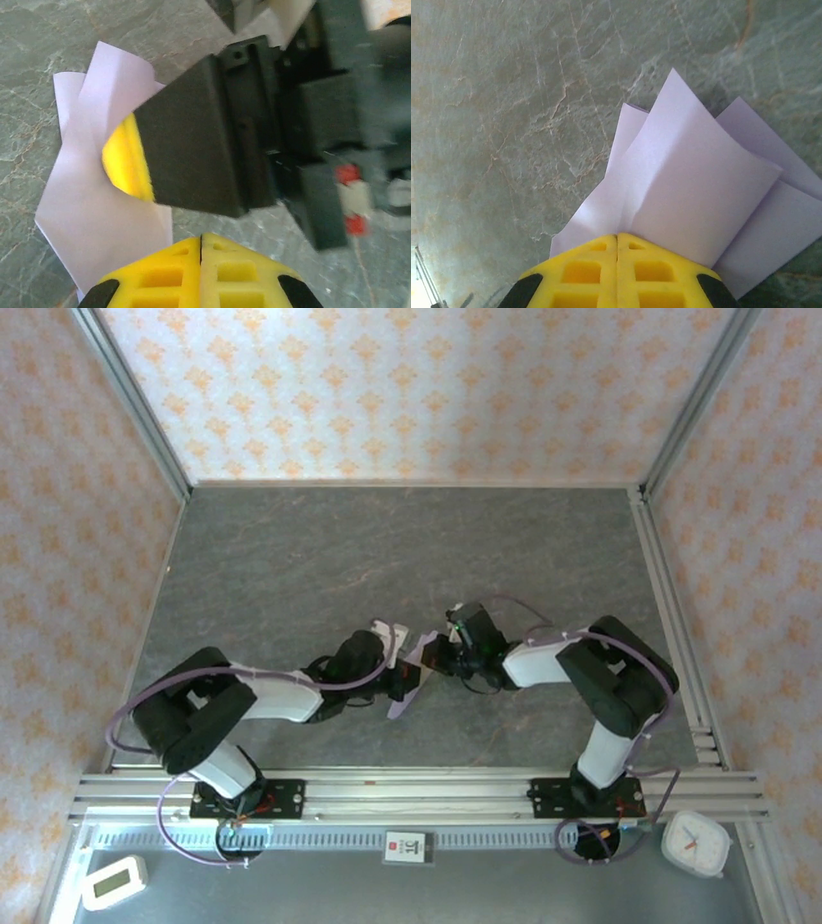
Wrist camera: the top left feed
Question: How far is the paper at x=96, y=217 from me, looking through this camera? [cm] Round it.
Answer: 12 cm.

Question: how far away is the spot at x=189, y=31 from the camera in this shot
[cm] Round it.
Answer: 19 cm.

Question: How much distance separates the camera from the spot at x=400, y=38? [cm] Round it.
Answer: 7 cm.

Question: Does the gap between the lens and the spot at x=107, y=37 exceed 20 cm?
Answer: No.

